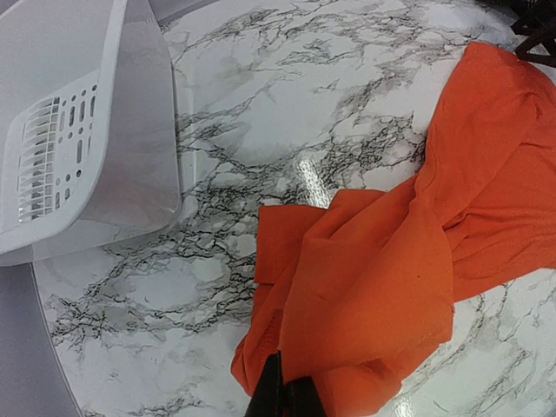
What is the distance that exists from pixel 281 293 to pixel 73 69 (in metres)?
0.38

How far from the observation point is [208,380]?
256 millimetres

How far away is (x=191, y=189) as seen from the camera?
290 millimetres

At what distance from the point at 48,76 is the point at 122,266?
28.5cm

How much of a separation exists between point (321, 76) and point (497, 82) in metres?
0.23

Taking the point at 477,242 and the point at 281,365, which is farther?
the point at 477,242

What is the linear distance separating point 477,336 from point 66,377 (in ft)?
1.60

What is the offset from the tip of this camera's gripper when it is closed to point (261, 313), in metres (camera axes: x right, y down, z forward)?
(-0.020, 0.033, 0.152)

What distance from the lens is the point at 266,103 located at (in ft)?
0.99

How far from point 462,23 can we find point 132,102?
438 millimetres

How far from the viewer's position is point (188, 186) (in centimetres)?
29.1

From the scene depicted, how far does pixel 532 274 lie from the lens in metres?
0.25

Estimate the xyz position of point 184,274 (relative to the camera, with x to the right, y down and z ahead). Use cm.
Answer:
(-9.8, 6.0, 27.6)

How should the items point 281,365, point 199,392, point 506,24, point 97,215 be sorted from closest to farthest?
point 281,365 < point 97,215 < point 199,392 < point 506,24

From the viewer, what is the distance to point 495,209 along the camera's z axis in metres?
0.25

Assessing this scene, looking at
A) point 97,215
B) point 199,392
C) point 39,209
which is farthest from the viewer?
point 39,209

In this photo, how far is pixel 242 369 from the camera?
0.780 feet

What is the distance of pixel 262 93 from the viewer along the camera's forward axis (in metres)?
0.30

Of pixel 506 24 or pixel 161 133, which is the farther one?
pixel 506 24

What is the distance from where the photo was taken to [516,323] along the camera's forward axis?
23.9cm

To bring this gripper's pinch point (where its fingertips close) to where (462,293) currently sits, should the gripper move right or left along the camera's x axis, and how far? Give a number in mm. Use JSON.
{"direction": "right", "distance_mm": 178}

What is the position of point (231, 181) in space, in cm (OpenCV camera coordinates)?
(-5.2, -3.3, 28.8)

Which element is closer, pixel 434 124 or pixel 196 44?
pixel 434 124

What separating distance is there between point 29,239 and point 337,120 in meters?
0.28

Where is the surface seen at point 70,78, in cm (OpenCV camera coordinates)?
(-29.1, -18.5, 29.8)

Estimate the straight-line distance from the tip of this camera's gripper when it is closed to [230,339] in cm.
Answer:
18.9

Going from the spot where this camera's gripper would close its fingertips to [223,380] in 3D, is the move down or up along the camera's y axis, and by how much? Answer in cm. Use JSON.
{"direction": "down", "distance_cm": 11.2}
